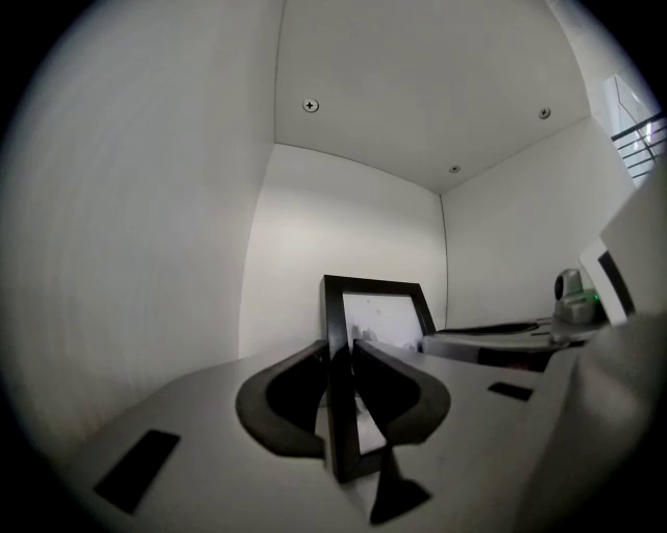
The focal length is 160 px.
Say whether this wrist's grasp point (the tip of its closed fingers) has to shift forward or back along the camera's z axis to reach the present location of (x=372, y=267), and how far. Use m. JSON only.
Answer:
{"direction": "forward", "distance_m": 0.052}

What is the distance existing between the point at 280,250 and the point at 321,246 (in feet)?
0.125

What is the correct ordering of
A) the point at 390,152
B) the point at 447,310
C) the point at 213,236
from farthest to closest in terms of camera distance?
the point at 447,310
the point at 390,152
the point at 213,236

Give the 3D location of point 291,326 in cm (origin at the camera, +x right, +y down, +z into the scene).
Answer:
(-4.1, 5.4, 13.1)

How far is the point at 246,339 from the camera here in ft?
0.388

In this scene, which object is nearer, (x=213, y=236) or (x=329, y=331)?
(x=213, y=236)

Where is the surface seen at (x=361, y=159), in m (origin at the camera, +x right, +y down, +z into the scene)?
(0.028, -0.128, 0.168)

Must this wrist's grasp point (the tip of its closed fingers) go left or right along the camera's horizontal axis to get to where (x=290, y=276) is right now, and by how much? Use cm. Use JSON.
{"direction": "left", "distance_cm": 5.1}

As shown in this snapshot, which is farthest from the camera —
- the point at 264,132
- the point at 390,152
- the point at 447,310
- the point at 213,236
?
the point at 447,310

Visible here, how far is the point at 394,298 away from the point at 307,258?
0.282 ft

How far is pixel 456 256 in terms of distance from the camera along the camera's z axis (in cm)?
18.8

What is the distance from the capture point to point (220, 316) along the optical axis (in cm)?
8.3

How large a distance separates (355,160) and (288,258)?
14.3cm

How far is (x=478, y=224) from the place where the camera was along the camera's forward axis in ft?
0.516

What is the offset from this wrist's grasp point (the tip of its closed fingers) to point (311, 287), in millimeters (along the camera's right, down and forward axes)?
(-32, -33, 31)

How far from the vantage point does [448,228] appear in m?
0.202

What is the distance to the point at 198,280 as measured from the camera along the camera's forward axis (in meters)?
0.058

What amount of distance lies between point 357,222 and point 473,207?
0.162 meters

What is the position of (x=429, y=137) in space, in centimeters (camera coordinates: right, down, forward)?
(9.5, -13.2, 12.2)

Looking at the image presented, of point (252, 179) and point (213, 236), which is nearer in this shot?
point (213, 236)

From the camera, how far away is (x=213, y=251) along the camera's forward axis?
70 millimetres

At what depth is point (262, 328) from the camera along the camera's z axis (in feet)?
0.406

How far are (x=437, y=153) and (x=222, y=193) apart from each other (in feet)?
0.683

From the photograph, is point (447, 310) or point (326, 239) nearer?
point (326, 239)

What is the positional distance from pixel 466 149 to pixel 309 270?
0.707 ft

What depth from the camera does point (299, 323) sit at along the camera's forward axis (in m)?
0.133

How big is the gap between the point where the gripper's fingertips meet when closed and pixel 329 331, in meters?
0.015
